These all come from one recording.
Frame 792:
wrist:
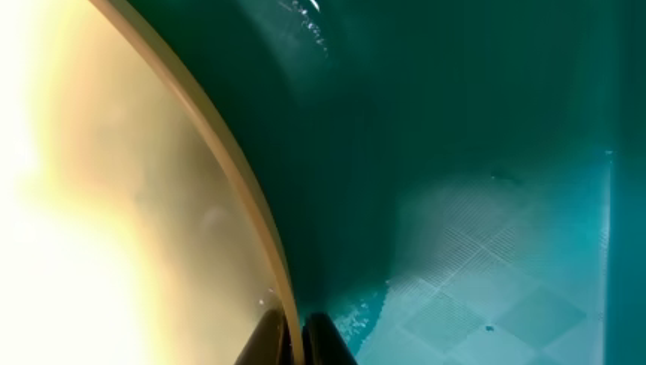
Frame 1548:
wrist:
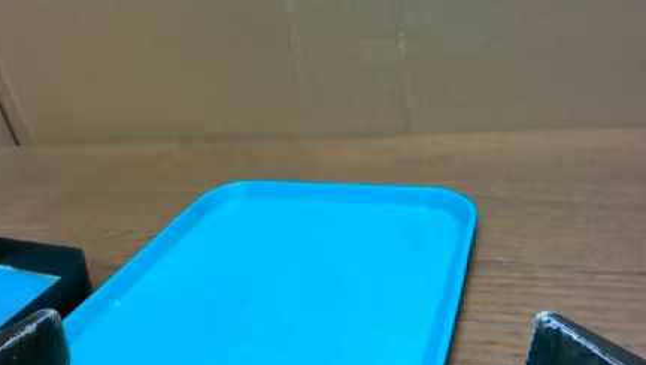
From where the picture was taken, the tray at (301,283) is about 402 mm away.
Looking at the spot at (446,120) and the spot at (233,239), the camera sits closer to the spot at (233,239).
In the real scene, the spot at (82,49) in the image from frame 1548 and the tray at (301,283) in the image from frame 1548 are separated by 630 mm, point to point.
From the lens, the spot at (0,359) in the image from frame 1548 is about 73 mm away.
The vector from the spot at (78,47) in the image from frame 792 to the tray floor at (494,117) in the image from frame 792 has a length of 69 mm.
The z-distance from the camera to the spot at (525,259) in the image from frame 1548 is 384 mm.
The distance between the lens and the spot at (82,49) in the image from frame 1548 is 788 mm.
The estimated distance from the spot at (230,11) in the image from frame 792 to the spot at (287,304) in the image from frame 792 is 53 mm.
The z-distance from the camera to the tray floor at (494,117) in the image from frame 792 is 79 mm.
